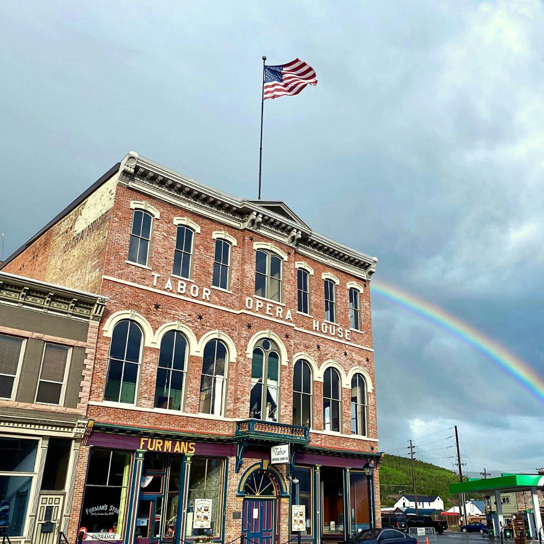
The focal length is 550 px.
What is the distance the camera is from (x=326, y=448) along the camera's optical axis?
87.8 feet

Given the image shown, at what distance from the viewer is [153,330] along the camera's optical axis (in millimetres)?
21938

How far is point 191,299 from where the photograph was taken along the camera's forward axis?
2356 cm

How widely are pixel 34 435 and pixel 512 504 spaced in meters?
59.3

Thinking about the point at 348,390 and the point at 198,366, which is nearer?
the point at 198,366

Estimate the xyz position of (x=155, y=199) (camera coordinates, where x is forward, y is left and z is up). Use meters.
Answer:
(23.84, 5.09, 3.16)

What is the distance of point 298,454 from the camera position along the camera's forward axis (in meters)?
25.5

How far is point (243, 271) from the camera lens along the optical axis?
25828 millimetres

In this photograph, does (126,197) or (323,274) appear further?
(323,274)

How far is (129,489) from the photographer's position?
1977 cm

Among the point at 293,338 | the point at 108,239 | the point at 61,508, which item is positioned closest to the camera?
the point at 61,508

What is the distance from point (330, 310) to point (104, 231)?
44.4 ft

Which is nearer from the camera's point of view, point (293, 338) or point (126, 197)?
point (126, 197)

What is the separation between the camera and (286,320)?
2698cm

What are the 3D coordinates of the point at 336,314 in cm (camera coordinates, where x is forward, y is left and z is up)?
(3048, -361, -238)

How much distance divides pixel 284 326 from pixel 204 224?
20.6 ft

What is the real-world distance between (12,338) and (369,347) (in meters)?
19.7

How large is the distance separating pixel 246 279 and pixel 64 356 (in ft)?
30.4

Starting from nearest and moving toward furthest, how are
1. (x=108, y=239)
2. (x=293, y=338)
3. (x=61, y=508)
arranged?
(x=61, y=508), (x=108, y=239), (x=293, y=338)

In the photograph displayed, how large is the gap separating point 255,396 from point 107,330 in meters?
7.61

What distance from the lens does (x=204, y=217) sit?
25.4 m

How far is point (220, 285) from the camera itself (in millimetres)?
25188

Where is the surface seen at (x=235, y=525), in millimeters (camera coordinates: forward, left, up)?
(21969, 1469, -10201)
